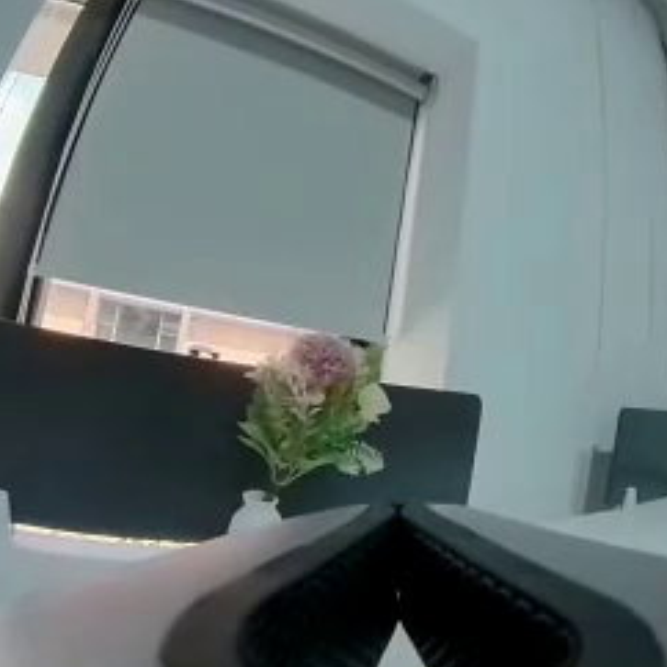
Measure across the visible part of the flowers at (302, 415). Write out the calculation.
Real size ≈ 15.1 cm
Edge pixels: (242, 434), (384, 390)
Size in the image = √((384 − 242)² + (434 − 390)²) = 149 px
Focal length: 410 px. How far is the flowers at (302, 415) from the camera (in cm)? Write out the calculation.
Distance = focal length × real size / size in the image = 410 × 15.1 / 149 = 41.6 cm
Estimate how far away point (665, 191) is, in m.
1.29
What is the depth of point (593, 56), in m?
1.11
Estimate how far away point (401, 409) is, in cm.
58.9
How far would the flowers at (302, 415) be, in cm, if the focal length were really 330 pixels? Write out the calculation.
Distance = focal length × real size / size in the image = 330 × 15.1 / 149 = 33.4 cm
